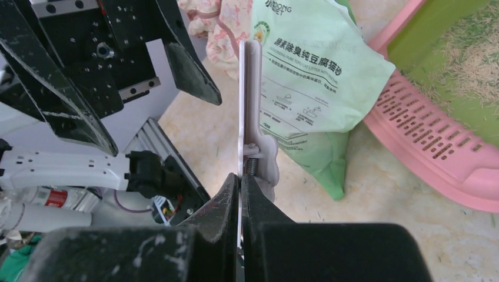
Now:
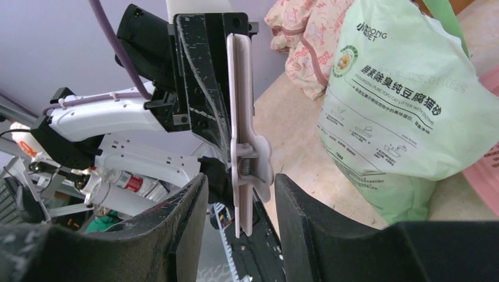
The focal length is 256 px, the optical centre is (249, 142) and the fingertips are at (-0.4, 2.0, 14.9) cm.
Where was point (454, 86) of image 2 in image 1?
[348, 48]
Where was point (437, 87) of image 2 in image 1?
[336, 51]
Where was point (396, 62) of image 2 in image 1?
[302, 32]
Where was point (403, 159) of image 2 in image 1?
[319, 118]
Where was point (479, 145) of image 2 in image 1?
[371, 95]
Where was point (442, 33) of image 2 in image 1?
[333, 3]
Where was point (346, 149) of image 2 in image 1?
[272, 118]
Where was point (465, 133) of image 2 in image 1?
[360, 86]
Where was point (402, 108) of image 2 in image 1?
[312, 73]
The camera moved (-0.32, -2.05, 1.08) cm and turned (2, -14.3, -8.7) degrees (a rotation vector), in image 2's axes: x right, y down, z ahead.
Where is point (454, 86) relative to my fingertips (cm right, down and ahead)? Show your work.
Match in image 1: (348, 48)
Lens distortion: small
Without the rotation = (348, 48) rotated by (-2, 14.3, 8.7) degrees = (444, 68)
Parallax in y = 68 - 86 = -18 px
Pixels from centre = 68 - 142 = -74 px
Depth = (focal length * move down - pixels from centre * move ahead) / parallax = (256 * (-2.05) - (-74) * 1.08) / (-18) = (-524.8 - (-79.92)) / (-18) = -444.88 / (-18) = 24.7 cm
Right of the camera ≈ 20.1 cm
Down from the camera ≈ -5.6 cm
From the fingertips = (right, down, depth) - fingertips = (20.1, -5.6, 24.7) - (-0.4, 2.0, 14.9) = (20.5, -7.6, 9.8) cm
Would closing now pinch that exact spot? no
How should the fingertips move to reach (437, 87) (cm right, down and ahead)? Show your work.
Match in image 1: (336, 51)
Lens distortion: small
Without the rotation = (336, 51) rotated by (-2, 14.3, 8.7) degrees = (428, 70)
Parallax in y = 70 - 87 = -17 px
Pixels from centre = 70 - 142 = -72 px
Depth = (focal length * move down - pixels from centre * move ahead) / parallax = (256 * (-2.05) - (-72) * 1.08) / (-17) = (-524.8 - (-77.76)) / (-17) = -447.04 / (-17) = 26.3 cm
Right of the camera ≈ 19.6 cm
Down from the camera ≈ -5.8 cm
From the fingertips = (right, down, depth) - fingertips = (19.6, -5.8, 26.3) - (-0.4, 2.0, 14.9) = (20.0, -7.8, 11.4) cm
Would closing now pinch that exact spot? no
